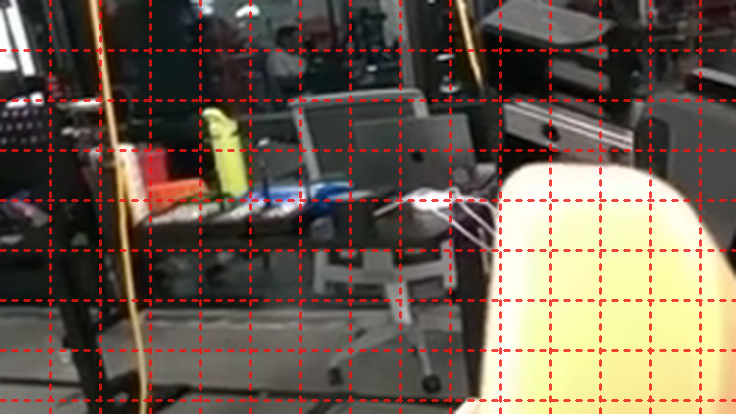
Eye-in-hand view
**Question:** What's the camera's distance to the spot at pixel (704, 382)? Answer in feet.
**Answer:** 0.2 ft.

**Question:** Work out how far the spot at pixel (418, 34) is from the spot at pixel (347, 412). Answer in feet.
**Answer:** 4.8 ft.

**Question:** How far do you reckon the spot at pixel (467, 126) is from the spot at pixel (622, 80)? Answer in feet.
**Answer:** 7.1 ft.

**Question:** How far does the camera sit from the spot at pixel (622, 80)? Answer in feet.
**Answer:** 0.7 ft.

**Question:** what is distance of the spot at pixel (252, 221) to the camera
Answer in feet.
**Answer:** 7.1 ft.

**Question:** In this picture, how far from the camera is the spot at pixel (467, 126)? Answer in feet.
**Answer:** 7.7 ft.

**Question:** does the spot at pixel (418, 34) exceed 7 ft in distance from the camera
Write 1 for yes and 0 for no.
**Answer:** 1

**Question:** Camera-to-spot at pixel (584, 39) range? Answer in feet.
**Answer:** 0.7 ft.

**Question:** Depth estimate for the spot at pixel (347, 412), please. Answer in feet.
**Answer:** 9.6 ft.

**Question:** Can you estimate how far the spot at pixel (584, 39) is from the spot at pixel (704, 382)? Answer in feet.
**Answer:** 0.5 ft.

